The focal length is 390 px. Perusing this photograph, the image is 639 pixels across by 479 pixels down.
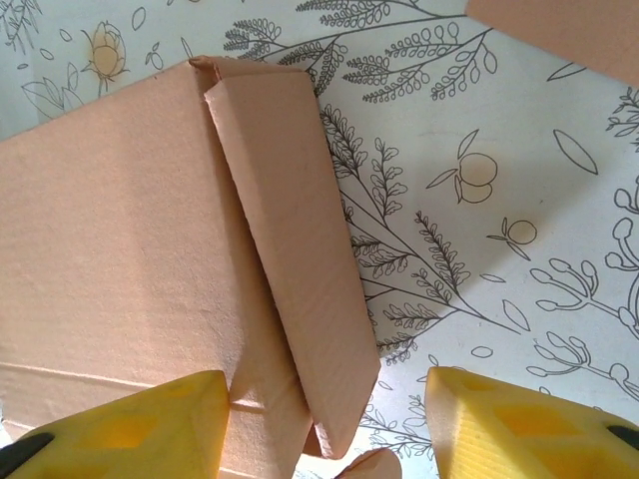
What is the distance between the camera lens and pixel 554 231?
9.8 centimetres

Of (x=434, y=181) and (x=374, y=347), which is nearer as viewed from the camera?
(x=434, y=181)

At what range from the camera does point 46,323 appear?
130 mm

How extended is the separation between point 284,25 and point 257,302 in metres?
0.077

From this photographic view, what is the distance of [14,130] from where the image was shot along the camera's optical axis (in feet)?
0.600

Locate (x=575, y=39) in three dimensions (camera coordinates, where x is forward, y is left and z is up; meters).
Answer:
(0.080, -0.053, 0.042)

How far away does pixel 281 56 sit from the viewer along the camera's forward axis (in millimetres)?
112

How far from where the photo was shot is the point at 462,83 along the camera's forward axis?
95 mm

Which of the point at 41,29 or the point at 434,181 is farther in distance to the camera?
the point at 41,29

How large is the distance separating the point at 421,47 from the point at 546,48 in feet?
0.090

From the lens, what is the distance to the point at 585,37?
0.079 metres

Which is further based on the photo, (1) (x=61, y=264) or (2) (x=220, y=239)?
(1) (x=61, y=264)

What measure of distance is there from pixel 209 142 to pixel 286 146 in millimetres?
21

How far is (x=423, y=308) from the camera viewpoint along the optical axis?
12.4 centimetres

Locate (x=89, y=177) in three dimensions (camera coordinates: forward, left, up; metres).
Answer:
(0.098, 0.059, 0.016)

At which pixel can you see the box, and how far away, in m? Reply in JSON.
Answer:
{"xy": [110, 258], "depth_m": 0.103}

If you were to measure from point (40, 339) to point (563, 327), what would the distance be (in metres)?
0.169

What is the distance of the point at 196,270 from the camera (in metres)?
0.088
